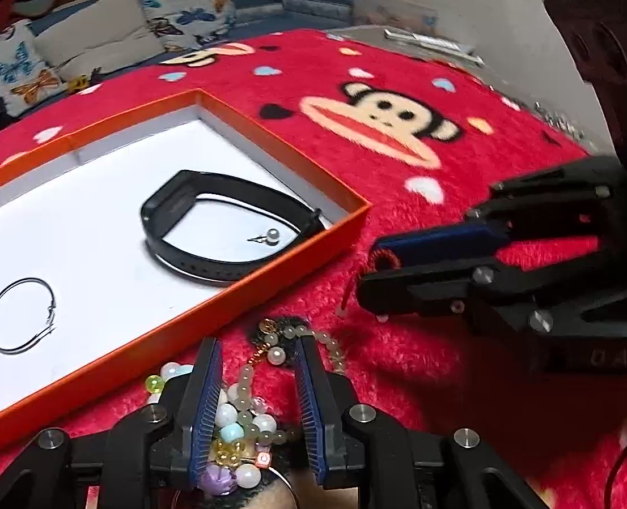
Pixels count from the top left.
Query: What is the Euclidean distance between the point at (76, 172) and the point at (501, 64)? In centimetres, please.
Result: 197.4 cm
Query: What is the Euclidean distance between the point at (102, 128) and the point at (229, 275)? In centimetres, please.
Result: 17.0 cm
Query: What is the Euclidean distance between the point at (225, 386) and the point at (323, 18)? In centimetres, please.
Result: 220.0 cm
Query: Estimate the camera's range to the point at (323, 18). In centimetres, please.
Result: It's about 175.9 cm away.
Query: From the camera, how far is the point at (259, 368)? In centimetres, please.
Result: Roughly 14.6 cm.
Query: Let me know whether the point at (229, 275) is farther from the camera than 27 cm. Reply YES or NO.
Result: NO
